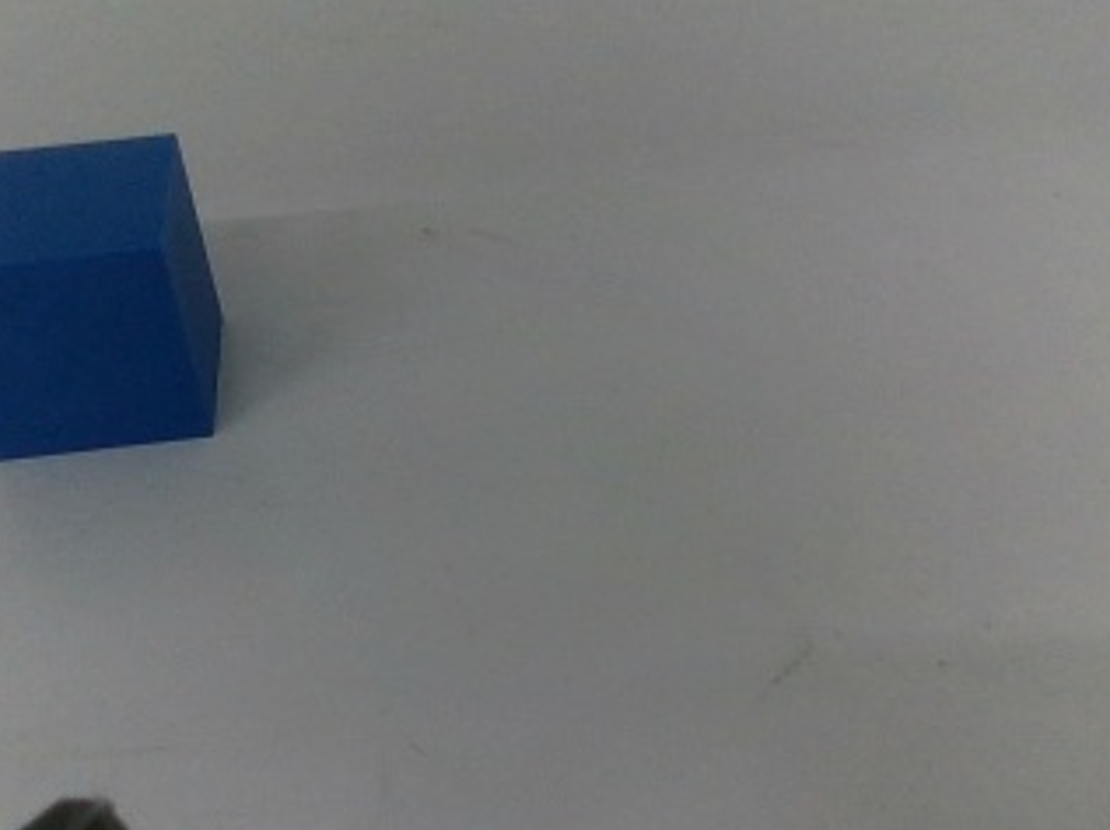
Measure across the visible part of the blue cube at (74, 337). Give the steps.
True size ≈ 7.0 cm
Edge pixels: (52, 149), (87, 448)
Size in pixels = √((87 - 52)² + (448 - 149)²) = 301 px
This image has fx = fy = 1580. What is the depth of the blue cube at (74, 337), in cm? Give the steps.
Distance from the camera = focal length × true size / size in pixels = 1580 × 7.0 / 301 = 36.7 cm
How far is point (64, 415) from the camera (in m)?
0.360
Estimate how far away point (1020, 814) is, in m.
0.275
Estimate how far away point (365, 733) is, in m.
0.298
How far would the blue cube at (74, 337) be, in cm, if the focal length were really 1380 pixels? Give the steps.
Distance from the camera = focal length × true size / size in pixels = 1380 × 7.0 / 301 = 32.1 cm
